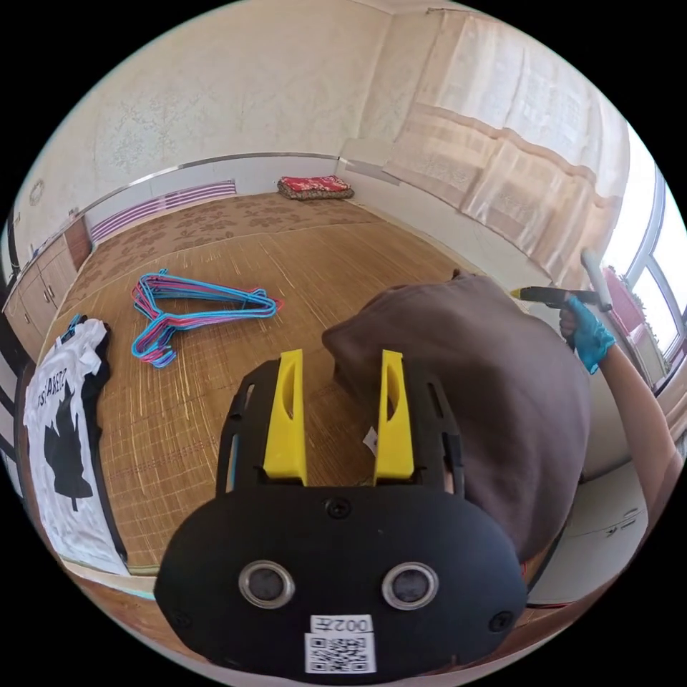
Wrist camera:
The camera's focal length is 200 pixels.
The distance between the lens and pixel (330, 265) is 69.3cm.
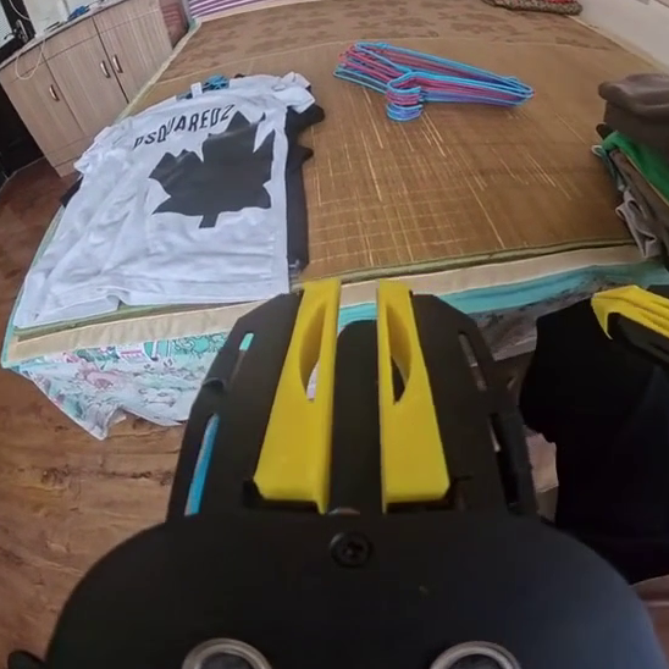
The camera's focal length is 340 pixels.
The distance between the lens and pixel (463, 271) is 41.9cm.
